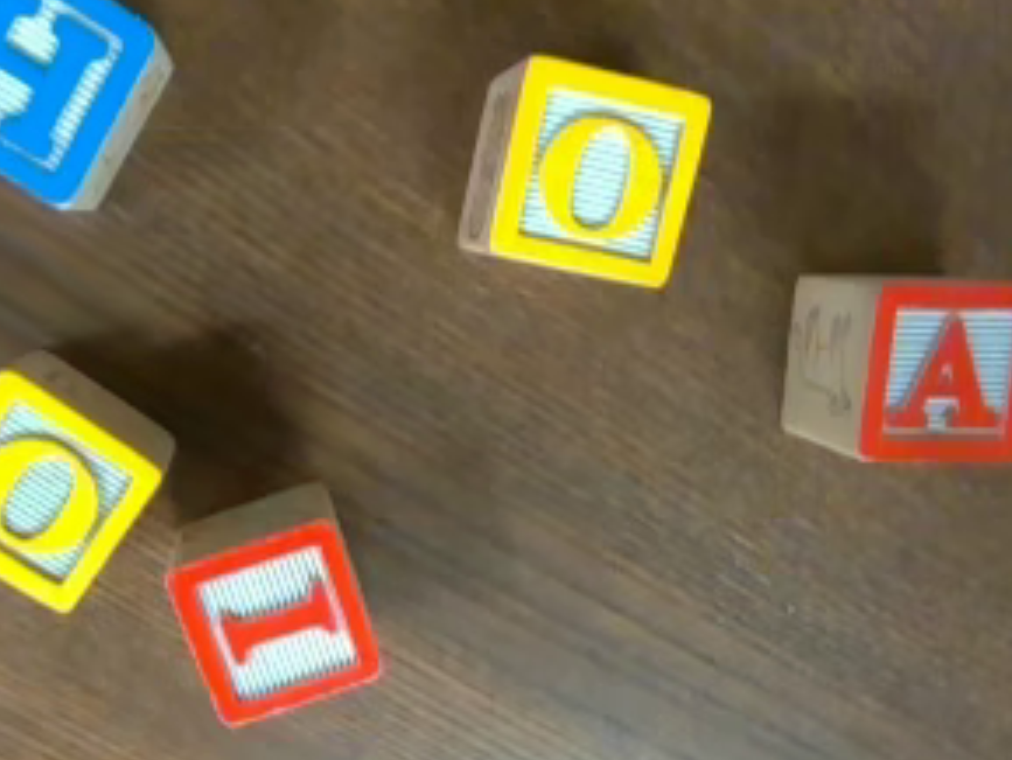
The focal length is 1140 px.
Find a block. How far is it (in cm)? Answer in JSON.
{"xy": [593, 134], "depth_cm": 17.5}
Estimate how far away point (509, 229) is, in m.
0.177
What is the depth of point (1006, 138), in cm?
21.1
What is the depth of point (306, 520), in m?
0.191
